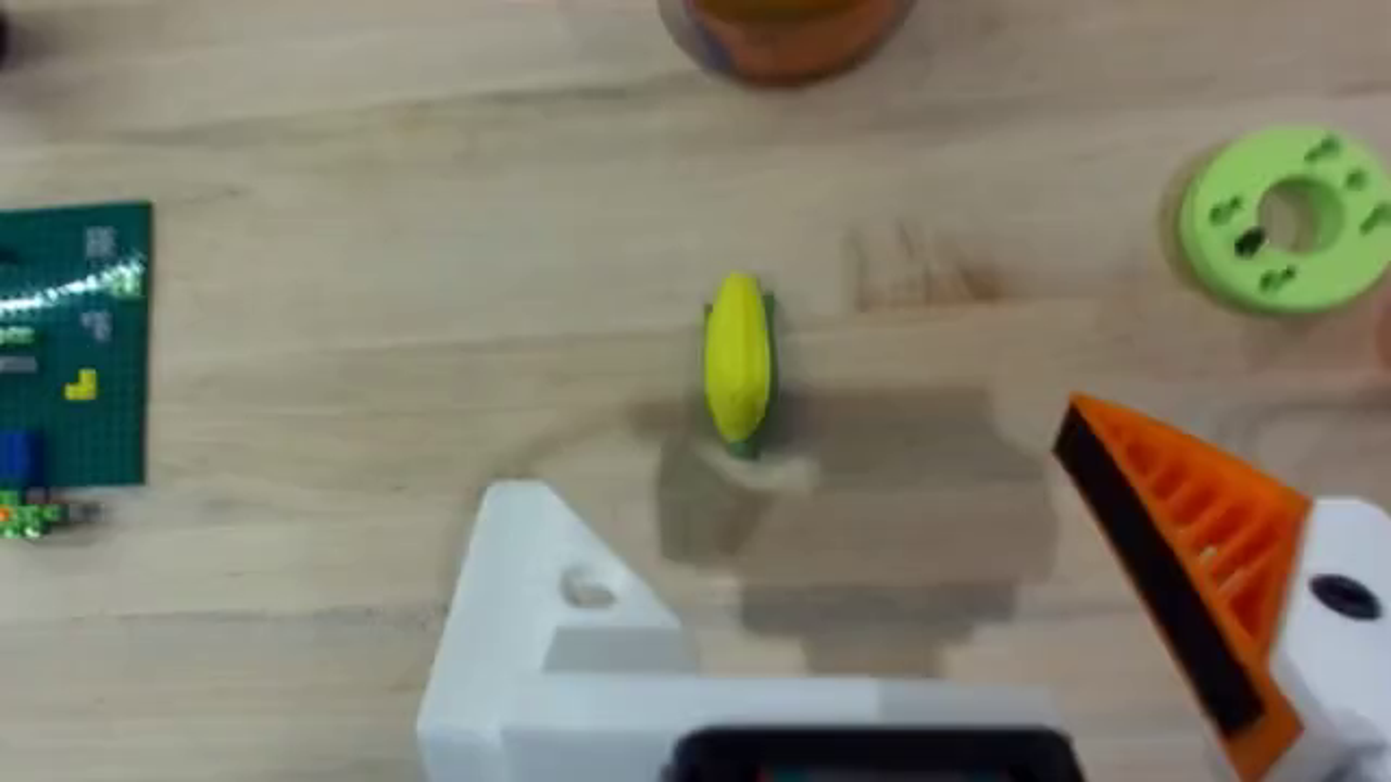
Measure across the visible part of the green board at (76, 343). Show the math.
Physical span ≈ 16.1 cm
Edge pixels: (76, 207), (76, 487)
Apparent span = 487 − 207 = 280 px
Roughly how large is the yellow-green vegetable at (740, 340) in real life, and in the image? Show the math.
Physical span ≈ 9.2 cm
Edge pixels: (740, 274), (740, 457)
Apparent span = 457 − 274 = 183 px
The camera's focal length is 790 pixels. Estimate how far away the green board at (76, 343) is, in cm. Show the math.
Distance from the camera = focal length × physical span / apparent span = 790 × 16.1 / 280 = 45.4 cm
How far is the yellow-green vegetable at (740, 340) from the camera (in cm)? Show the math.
Distance from the camera = focal length × physical span / apparent span = 790 × 9.2 / 183 = 39.7 cm
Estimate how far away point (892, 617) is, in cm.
38.6
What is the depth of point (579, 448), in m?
0.412
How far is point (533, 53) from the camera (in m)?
0.437
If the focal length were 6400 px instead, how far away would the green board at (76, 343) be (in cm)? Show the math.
Distance from the camera = focal length × physical span / apparent span = 6400 × 16.1 / 280 = 368.0 cm
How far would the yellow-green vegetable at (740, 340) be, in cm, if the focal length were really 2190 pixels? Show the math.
Distance from the camera = focal length × physical span / apparent span = 2190 × 9.2 / 183 = 110.1 cm
